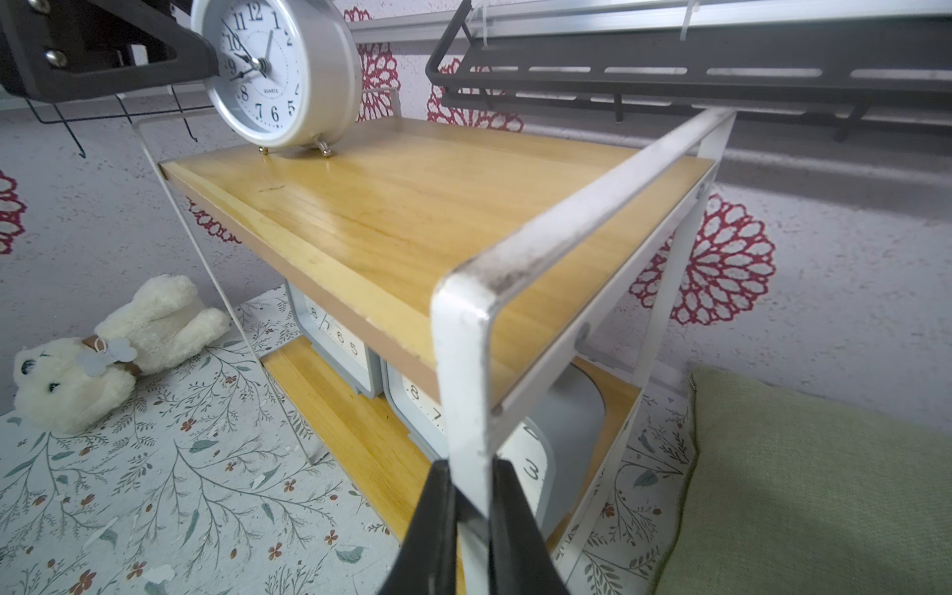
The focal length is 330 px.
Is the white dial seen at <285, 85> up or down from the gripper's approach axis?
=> You'd move up.
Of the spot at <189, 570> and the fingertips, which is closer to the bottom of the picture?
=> The spot at <189, 570> is nearer the bottom of the picture than the fingertips.
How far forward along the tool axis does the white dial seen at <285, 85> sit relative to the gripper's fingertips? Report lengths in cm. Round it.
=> Roughly 17cm ahead of the tips.
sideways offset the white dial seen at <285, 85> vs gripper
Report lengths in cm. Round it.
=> Best guess: 11cm to the left.
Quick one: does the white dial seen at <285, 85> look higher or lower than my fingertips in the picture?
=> The white dial seen at <285, 85> is higher in the picture.
